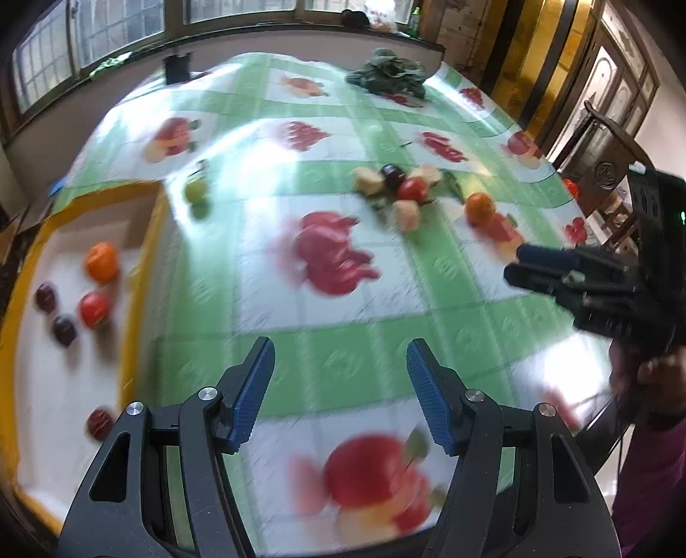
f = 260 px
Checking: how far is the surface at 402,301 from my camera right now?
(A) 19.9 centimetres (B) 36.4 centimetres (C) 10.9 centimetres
A
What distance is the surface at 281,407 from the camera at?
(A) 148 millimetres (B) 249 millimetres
A
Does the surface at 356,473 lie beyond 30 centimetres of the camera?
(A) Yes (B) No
B
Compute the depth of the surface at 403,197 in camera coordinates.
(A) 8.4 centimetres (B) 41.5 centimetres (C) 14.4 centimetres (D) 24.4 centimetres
D
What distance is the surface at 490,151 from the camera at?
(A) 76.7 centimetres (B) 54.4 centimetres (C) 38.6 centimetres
C
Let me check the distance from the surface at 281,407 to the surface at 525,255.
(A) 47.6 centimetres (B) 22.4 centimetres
B
